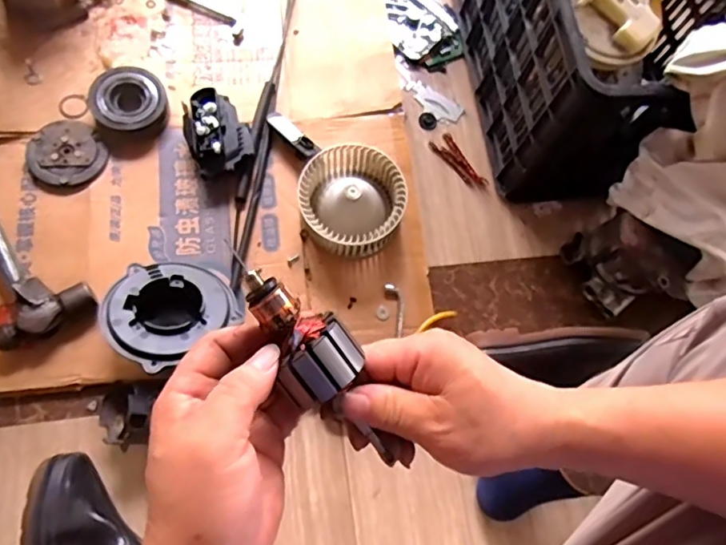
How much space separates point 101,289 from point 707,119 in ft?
2.508

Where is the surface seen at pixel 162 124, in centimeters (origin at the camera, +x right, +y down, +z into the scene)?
(-29.6, -21.8, 81.4)

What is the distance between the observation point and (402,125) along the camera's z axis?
84.7 cm

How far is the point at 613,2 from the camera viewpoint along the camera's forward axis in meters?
0.656

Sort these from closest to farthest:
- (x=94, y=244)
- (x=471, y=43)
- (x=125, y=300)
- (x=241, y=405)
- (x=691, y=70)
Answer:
1. (x=241, y=405)
2. (x=691, y=70)
3. (x=125, y=300)
4. (x=94, y=244)
5. (x=471, y=43)

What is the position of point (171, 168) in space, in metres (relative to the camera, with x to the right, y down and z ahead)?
(-0.279, -0.151, 0.805)

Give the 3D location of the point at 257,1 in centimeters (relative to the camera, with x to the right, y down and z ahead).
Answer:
(-17.4, -44.6, 90.8)

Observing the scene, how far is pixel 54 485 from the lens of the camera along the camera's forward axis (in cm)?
60.3

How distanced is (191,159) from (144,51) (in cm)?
21.2

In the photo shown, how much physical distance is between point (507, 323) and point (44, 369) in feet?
2.048

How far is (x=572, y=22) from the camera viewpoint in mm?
623

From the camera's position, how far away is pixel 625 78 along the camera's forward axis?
0.829 metres

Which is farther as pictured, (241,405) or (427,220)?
(427,220)

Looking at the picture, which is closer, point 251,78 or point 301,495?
point 301,495

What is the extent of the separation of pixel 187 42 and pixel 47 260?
0.404m

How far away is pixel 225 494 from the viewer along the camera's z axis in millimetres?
241

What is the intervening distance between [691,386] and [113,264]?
0.685 metres

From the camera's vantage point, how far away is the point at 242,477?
0.251 meters

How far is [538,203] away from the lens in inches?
34.42

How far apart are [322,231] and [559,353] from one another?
0.347 m

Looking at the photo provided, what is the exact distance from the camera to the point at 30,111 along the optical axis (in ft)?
2.660

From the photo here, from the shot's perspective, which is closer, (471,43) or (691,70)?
(691,70)

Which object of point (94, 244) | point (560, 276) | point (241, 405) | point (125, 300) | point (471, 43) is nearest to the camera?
point (241, 405)
